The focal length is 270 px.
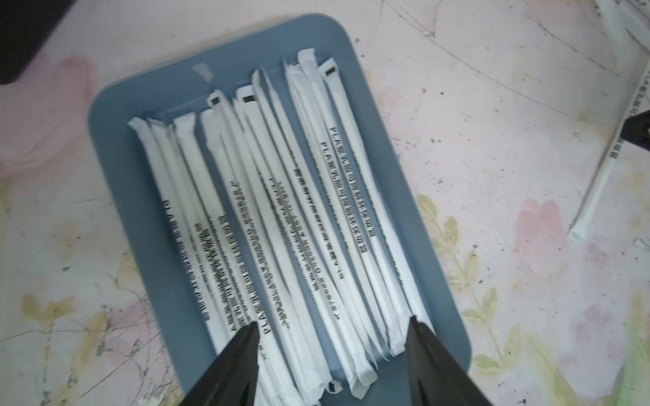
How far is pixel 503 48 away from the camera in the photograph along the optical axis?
0.236 metres

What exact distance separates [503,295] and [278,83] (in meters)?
0.257

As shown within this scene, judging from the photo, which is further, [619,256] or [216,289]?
[619,256]

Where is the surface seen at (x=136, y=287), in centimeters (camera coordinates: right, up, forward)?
(-14.6, -6.1, 21.8)

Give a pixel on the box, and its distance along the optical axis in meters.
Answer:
(137, 219), 0.178 meters

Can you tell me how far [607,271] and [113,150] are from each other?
40.9 cm

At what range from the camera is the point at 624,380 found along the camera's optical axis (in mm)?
236

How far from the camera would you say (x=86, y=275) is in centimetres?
21.6

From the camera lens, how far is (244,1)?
8.96 inches

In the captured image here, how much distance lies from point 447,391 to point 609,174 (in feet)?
0.970

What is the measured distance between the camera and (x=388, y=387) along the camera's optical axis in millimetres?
213

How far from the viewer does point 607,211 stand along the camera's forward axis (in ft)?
0.779

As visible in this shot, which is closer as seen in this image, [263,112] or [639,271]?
[263,112]

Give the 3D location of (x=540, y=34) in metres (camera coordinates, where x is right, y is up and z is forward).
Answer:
(0.203, 0.149, 0.238)

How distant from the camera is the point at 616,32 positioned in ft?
0.791

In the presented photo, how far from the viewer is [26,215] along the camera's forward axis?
0.215 meters

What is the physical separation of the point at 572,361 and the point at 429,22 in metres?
0.310
